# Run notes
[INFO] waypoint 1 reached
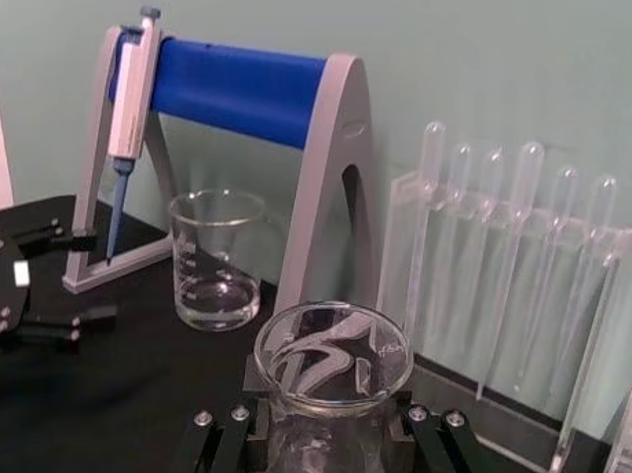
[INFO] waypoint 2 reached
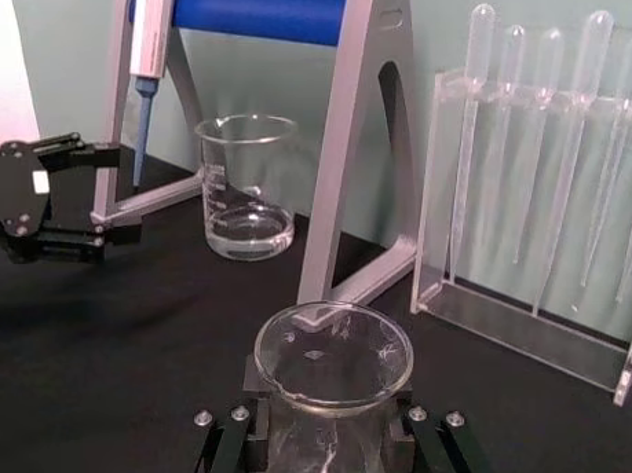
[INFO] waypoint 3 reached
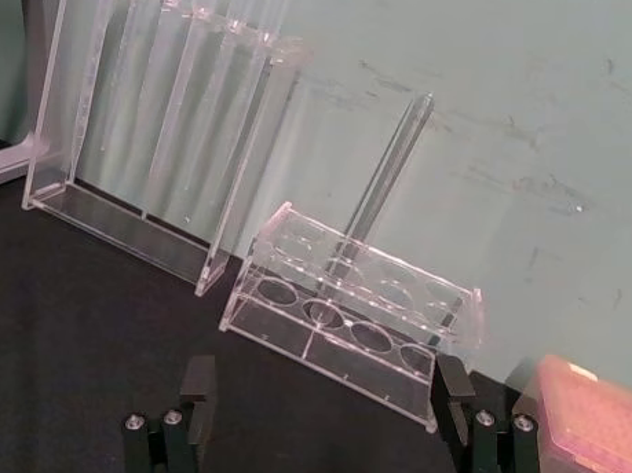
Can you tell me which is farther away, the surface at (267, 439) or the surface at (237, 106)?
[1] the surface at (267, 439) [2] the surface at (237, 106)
2
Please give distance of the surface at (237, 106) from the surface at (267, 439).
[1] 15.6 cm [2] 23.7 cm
2
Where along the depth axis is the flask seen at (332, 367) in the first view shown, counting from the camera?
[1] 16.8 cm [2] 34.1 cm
1
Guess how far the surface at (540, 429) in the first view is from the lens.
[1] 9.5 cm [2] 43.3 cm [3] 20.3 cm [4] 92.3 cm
2
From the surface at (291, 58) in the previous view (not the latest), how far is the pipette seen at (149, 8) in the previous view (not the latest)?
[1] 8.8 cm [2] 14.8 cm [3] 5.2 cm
2
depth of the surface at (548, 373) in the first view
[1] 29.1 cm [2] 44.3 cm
2
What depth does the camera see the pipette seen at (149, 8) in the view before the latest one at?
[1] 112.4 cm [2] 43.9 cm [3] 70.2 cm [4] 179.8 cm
2
